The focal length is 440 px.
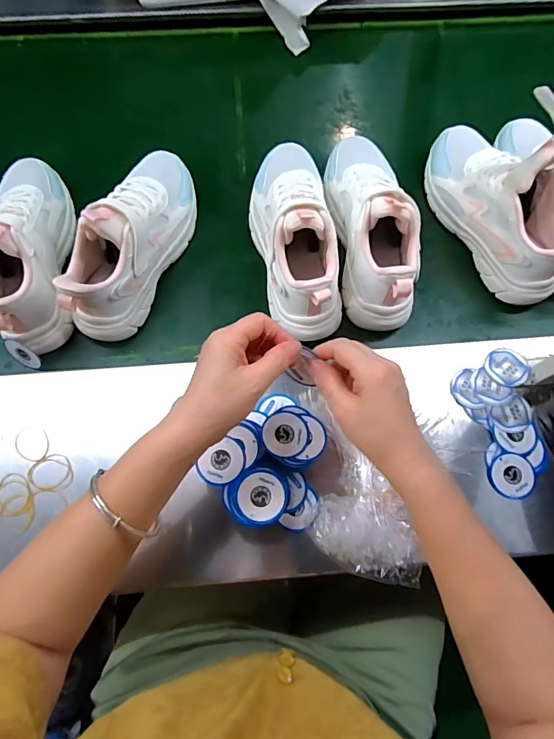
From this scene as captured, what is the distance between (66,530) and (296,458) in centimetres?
21.2

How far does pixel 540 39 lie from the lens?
27.20 inches

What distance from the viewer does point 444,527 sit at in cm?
33.1

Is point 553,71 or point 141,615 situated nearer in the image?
point 141,615

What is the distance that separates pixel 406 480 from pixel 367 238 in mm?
276

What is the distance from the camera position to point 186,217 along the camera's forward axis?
57.7cm

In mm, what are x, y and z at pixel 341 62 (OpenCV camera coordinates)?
(100, -478, 699)

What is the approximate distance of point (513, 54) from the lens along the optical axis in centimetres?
69.2

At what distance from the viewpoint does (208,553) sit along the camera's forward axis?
0.540 metres

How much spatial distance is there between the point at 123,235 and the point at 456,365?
0.402m

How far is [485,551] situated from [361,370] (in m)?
0.159

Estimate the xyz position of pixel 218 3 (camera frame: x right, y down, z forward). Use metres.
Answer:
(-0.088, -0.553, 0.678)

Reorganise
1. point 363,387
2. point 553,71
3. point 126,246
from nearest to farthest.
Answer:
point 363,387, point 126,246, point 553,71

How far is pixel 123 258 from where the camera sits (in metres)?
0.482

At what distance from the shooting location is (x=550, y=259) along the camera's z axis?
50.1cm

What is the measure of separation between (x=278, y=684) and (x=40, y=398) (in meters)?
0.370

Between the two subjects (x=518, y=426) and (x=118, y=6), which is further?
(x=118, y=6)

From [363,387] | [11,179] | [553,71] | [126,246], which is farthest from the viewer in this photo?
[553,71]

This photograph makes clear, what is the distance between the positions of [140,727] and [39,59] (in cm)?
83.8

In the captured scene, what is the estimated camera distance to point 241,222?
1.959 ft

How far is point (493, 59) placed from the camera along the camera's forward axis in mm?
694

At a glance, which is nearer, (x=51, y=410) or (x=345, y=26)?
(x=51, y=410)

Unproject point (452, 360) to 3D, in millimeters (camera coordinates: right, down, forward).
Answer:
(206, -10, 523)
